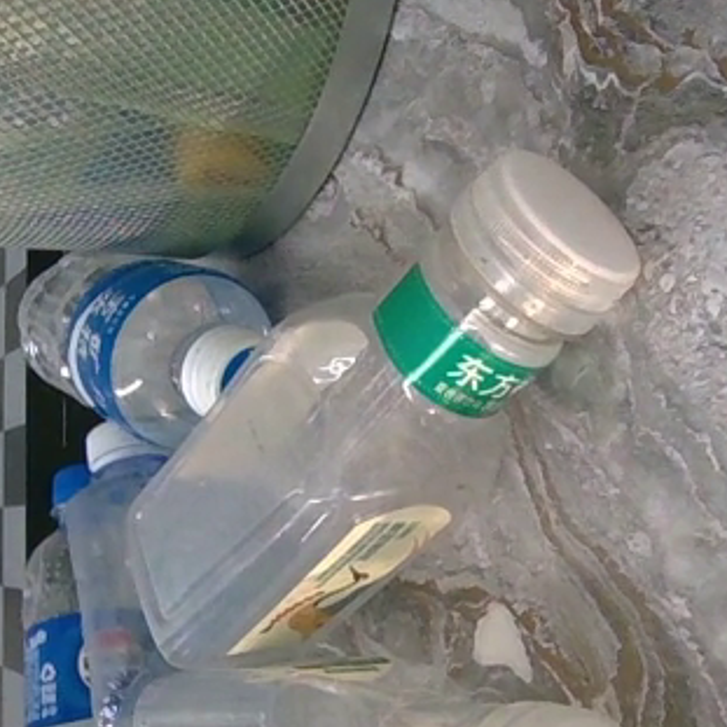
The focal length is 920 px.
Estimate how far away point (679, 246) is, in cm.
19.7
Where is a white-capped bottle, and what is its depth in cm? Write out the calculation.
Position in the image: (354, 435)
Edge pixels: (298, 316), (452, 517)
Size in the image = √((452 − 298)² + (517 − 316)²) = 253 px
Actual size ≈ 6.2 cm
Distance from the camera = focal length × actual size / size in the image = 920 × 6.2 / 253 = 22.5 cm
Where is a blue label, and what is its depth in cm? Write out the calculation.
Position in the image: (52, 644)
Edge pixels: (58, 618), (58, 725)
Size in the image = 725 − 618 = 107 px
Actual size ≈ 4.0 cm
Distance from the camera = focal length × actual size / size in the image = 920 × 4.0 / 107 = 34.4 cm
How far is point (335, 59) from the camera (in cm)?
28.0
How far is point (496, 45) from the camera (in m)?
0.25
